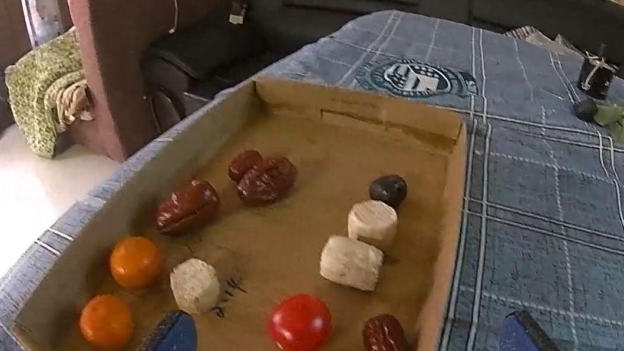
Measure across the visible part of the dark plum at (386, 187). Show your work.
Physical span ≈ 2.6 cm
Opposite edges: (371, 181), (406, 196)
Span in pixels = √((406 - 371)² + (196 - 181)²) = 38 px
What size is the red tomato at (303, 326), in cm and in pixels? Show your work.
Physical span ≈ 2.9 cm
Opposite edges: (280, 303), (323, 346)
Span in pixels = √((323 - 280)² + (346 - 303)²) = 61 px
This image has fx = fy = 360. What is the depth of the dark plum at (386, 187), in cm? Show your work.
Depth = focal length · physical span / span in pixels = 360 · 2.6 / 38 = 24.6 cm
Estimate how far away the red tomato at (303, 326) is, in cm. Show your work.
Depth = focal length · physical span / span in pixels = 360 · 2.9 / 61 = 17.1 cm
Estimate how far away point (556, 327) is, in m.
0.189
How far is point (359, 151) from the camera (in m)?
0.302
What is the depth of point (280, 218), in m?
0.243
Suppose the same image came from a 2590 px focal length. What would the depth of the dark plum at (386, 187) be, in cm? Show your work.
Depth = focal length · physical span / span in pixels = 2590 · 2.6 / 38 = 177.2 cm
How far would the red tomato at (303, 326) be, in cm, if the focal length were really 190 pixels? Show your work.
Depth = focal length · physical span / span in pixels = 190 · 2.9 / 61 = 9.0 cm
